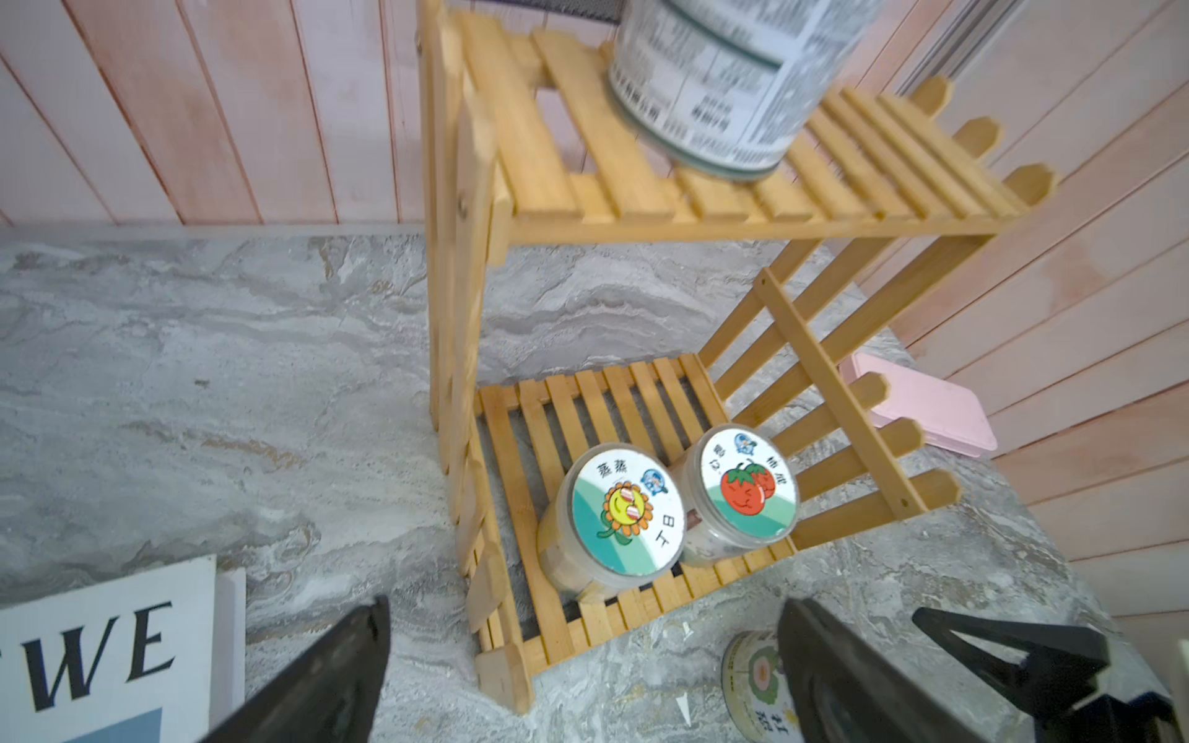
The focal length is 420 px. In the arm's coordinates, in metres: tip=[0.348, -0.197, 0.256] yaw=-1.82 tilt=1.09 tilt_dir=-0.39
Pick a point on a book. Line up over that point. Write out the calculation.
Book: at (121, 656)
Going straight down, the gripper lands at: (491, 661)
Error right in the picture ≈ -0.192 m
Error up in the picture ≈ -0.001 m
Picture right, in the arm's axes = (cos(yaw), sin(yaw)) = (cos(-1.82), sin(-1.82)) = (-0.247, -0.969)
Picture up, in the arm's axes = (-sin(yaw), cos(yaw)) = (0.969, -0.247)
Move = error right · picture right + error up · picture up = -0.192 · (-0.247, -0.969) + (-0.001) · (0.969, -0.247) = (0.046, 0.186) m
Target = tip + move = (0.348, -0.197) + (0.046, 0.186) = (0.394, -0.011) m
Distance to move = √(0.046² + 0.186²) = 0.192 m
Lined up before the move (within 0.02 m)? 0.192 ≥ 0.02, so no
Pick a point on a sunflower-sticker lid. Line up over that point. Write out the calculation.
Sunflower-sticker lid: at (629, 517)
Going straight down, the gripper lands at: (491, 661)
Error right in the picture ≈ 0.065 m
Error up in the picture ≈ 0.067 m
Picture right, in the arm's axes = (cos(yaw), sin(yaw)) = (cos(-1.82), sin(-1.82)) = (-0.247, -0.969)
Picture up, in the arm's axes = (-sin(yaw), cos(yaw)) = (0.969, -0.247)
Move = error right · picture right + error up · picture up = 0.065 · (-0.247, -0.969) + 0.067 · (0.969, -0.247) = (0.049, -0.080) m
Target = tip + move = (0.348, -0.197) + (0.049, -0.080) = (0.397, -0.277) m
Distance to move = √(0.049² + (-0.080)²) = 0.094 m
Lined up before the move (within 0.02 m)? 0.094 ≥ 0.02, so no
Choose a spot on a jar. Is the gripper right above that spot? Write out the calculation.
Jar: at (737, 483)
Going straight down, the gripper lands at: (491, 661)
Error right in the picture ≈ 0.146 m
Error up in the picture ≈ 0.095 m
Picture right, in the arm's axes = (cos(yaw), sin(yaw)) = (cos(-1.82), sin(-1.82)) = (-0.247, -0.969)
Picture up, in the arm's axes = (-sin(yaw), cos(yaw)) = (0.969, -0.247)
Move = error right · picture right + error up · picture up = 0.146 · (-0.247, -0.969) + 0.095 · (0.969, -0.247) = (0.056, -0.165) m
Target = tip + move = (0.348, -0.197) + (0.056, -0.165) = (0.404, -0.362) m
Distance to move = √(0.056² + (-0.165)²) = 0.174 m
Lined up (within 0.02 m)? 0.174 ≥ 0.02, so no
